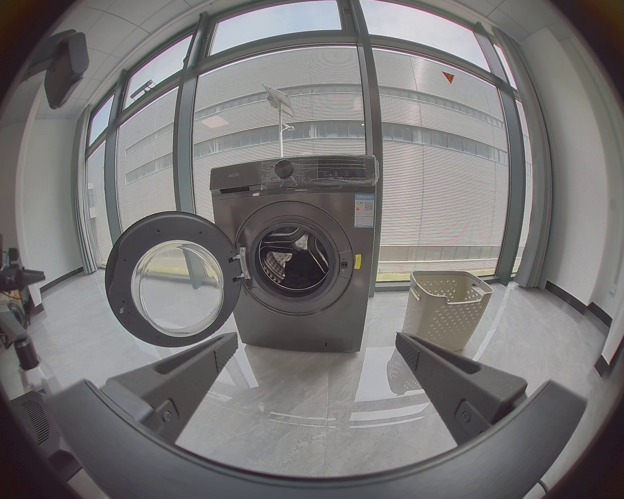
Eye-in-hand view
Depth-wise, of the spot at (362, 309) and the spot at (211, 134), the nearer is the spot at (362, 309).
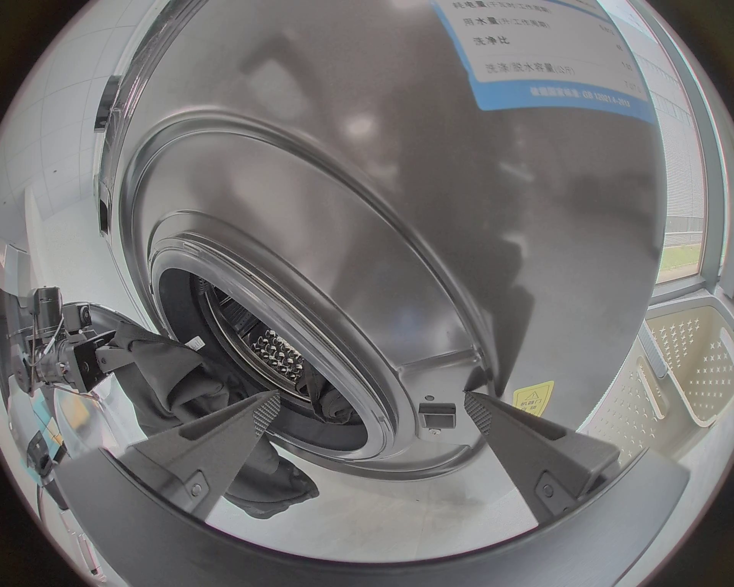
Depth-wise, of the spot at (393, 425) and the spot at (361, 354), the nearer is the spot at (361, 354).
